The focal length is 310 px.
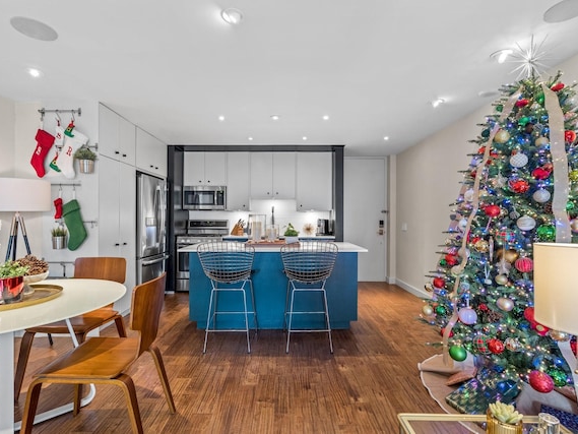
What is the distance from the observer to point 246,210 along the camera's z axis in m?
5.26

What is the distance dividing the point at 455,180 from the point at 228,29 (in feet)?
10.2

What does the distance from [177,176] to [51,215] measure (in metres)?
2.06

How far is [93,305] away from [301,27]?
78.0 inches

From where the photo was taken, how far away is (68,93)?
3.08m

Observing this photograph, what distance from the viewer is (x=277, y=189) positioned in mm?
5227

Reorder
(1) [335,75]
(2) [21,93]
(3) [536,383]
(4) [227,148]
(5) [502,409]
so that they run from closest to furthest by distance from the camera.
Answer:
1. (5) [502,409]
2. (3) [536,383]
3. (1) [335,75]
4. (2) [21,93]
5. (4) [227,148]

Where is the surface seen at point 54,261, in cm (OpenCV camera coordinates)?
(-248, 47, 329)

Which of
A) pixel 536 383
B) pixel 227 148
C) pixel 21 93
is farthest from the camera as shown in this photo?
pixel 227 148

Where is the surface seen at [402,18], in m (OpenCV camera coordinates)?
(0.69, -1.20, 1.85)

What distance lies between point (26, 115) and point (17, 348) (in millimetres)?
2348

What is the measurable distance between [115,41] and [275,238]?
225 cm

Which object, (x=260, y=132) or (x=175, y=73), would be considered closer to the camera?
(x=175, y=73)

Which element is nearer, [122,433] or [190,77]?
[122,433]

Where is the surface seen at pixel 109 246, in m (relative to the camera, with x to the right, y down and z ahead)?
(-2.01, 0.33, 3.47)

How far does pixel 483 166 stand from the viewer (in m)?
1.83

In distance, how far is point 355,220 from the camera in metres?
5.90

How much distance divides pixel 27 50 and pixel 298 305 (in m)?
3.09

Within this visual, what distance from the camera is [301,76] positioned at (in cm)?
262

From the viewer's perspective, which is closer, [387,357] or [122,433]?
[122,433]

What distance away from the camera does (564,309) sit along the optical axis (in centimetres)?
88

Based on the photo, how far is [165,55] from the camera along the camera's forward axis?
91.3 inches

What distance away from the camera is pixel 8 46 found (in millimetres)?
2243
